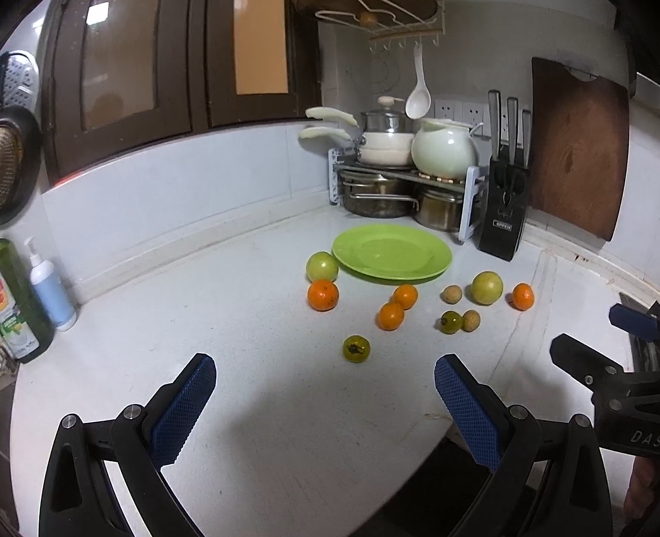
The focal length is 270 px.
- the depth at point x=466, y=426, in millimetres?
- About 70 mm.
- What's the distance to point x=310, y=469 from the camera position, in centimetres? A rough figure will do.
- About 17 cm.
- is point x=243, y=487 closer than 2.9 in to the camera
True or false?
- False.
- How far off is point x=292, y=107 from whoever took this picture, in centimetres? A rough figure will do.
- About 64 cm.
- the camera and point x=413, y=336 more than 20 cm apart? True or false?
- True.
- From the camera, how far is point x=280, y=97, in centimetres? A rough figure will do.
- About 61 cm.
